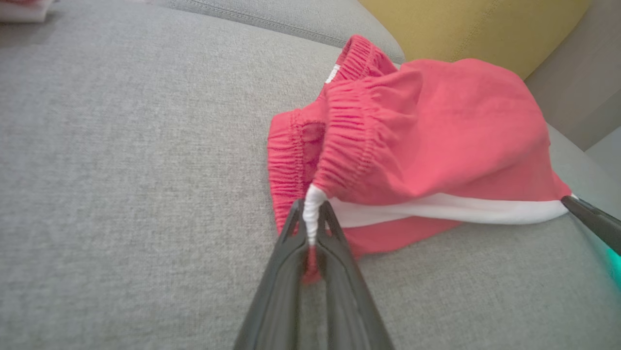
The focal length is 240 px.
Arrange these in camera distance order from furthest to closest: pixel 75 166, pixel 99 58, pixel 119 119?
pixel 99 58 > pixel 119 119 > pixel 75 166

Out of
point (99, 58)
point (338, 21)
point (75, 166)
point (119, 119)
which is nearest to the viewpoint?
point (75, 166)

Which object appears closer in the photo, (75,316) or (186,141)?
(75,316)

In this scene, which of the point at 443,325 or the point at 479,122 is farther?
the point at 479,122

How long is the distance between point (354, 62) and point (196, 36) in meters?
0.141

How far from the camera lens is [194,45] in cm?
18.6

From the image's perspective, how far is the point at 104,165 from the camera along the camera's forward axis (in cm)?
10.1

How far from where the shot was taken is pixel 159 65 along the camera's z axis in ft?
0.506

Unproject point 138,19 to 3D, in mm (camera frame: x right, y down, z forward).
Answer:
(-145, -140, 192)

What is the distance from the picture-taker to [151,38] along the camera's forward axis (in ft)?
0.575

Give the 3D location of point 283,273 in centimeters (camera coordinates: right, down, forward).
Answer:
(-0.8, 2.5, 6.7)

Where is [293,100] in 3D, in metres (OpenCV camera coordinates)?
(-0.013, -0.062, 0.175)

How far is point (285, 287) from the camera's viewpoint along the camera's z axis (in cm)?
6.3

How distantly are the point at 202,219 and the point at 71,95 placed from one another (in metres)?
0.102

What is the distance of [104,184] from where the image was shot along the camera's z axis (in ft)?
0.315

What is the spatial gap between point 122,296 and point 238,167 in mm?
69

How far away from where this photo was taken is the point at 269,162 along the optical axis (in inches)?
4.44

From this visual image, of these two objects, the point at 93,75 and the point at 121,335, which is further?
the point at 93,75

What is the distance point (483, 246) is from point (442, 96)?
0.103 metres

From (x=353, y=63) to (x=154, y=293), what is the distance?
0.163 m

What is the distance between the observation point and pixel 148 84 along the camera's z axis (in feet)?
0.457

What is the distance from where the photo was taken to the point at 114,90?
5.06 inches

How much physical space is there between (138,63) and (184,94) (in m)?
0.042
